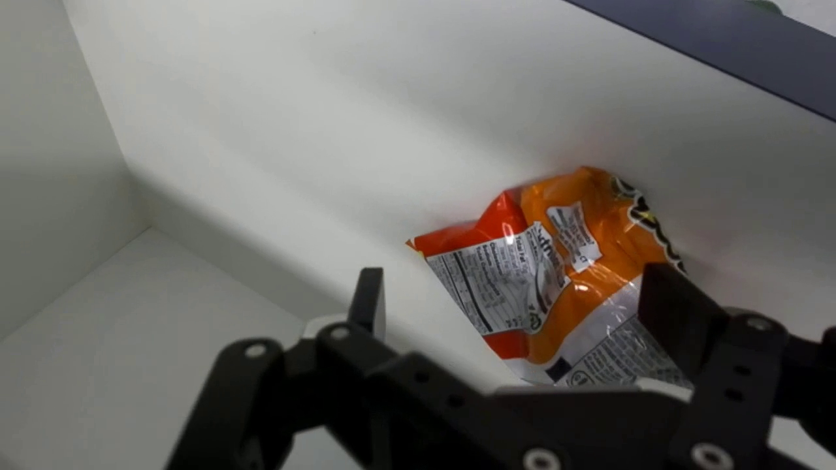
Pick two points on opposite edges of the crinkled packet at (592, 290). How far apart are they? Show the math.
True size ~ 9.1 cm
Edge pixels: (488, 344), (673, 249)
Size in the image = sqrt((673 - 488)**2 + (344 - 249)**2) = 208 px
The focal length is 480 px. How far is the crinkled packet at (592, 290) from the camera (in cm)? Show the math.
Distance from the camera = focal length * true size / size in the image = 480 * 9.1 / 208 = 21.0 cm
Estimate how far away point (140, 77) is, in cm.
29.5
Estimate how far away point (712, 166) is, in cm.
16.3
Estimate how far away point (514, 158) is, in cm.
20.0
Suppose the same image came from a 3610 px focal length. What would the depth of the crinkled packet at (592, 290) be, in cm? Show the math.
Distance from the camera = focal length * true size / size in the image = 3610 * 9.1 / 208 = 157.9 cm
